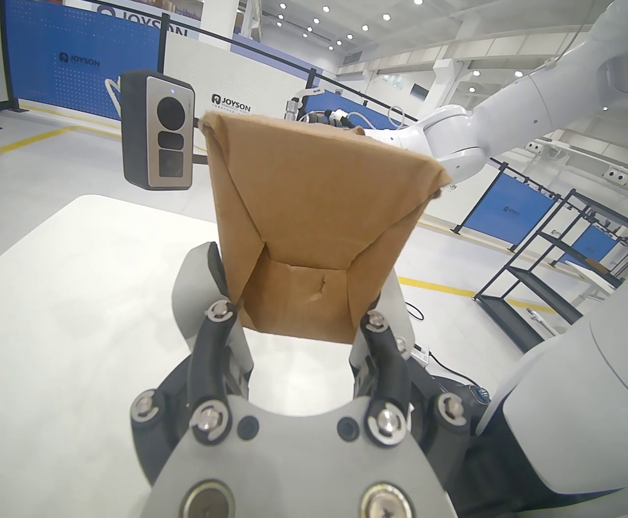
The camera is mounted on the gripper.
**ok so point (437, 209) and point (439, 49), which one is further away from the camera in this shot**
point (439, 49)

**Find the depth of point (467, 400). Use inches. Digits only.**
27.2

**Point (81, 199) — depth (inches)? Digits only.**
17.2

